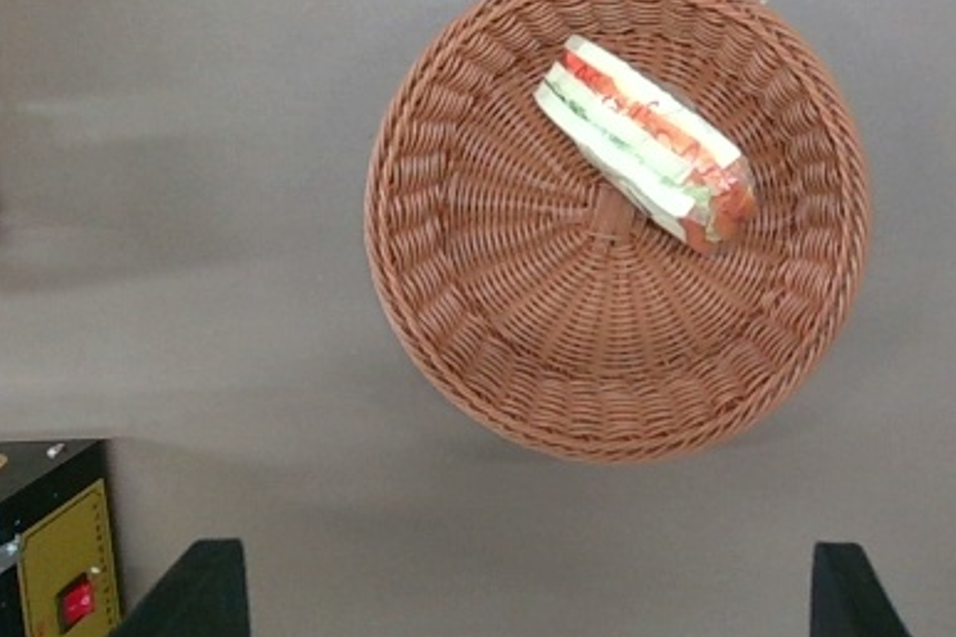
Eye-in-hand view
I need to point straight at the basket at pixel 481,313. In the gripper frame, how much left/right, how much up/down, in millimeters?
65 to the left and 62 down
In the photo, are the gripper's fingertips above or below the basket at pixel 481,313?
Below.
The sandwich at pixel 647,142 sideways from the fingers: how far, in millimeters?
34 to the right
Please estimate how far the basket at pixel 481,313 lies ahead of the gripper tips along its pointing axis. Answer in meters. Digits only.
0.439
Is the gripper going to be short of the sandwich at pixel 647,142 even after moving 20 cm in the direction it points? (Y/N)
Y.
